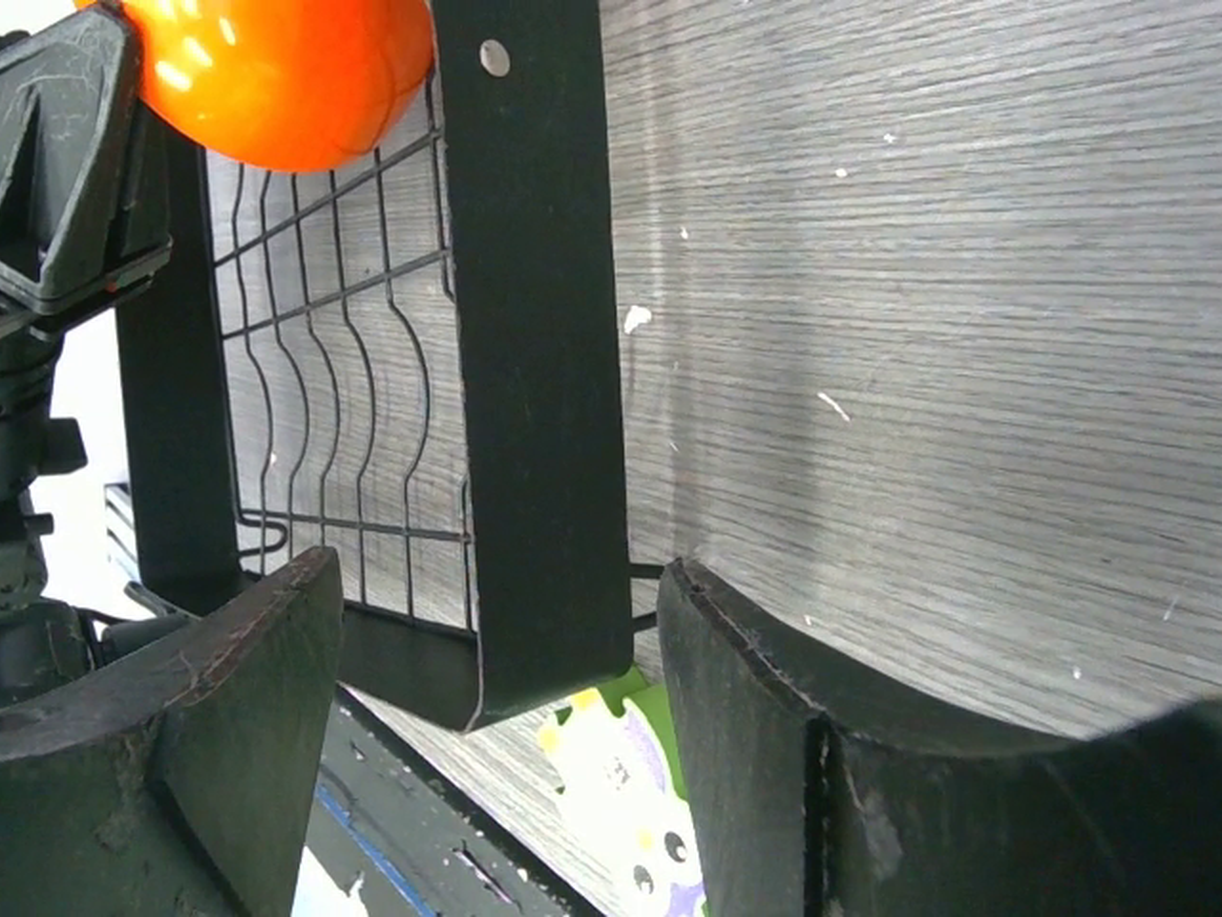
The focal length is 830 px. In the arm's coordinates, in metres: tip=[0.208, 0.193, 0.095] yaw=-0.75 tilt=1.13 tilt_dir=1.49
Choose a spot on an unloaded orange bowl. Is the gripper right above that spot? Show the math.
Unloaded orange bowl: at (279, 77)
Spot straight below the gripper: (779, 523)
Gap right in the image ≈ -0.097 m
Gap up in the image ≈ 0.116 m
Image right, in the arm's axes = (cos(yaw), sin(yaw)) = (cos(-0.75), sin(-0.75)) = (0.732, -0.682)
Image up, in the arm's axes = (-sin(yaw), cos(yaw)) = (0.682, 0.732)
Move = gap right × image right + gap up × image up = -0.097 × (0.732, -0.682) + 0.116 × (0.682, 0.732) = (0.008, 0.151) m
Goal = tip + move = (0.208, 0.193) + (0.008, 0.151) = (0.216, 0.344) m
Distance to move = √(0.008² + 0.151²) = 0.151 m
Lined up (within 0.02 m)? 0.151 ≥ 0.02, so no
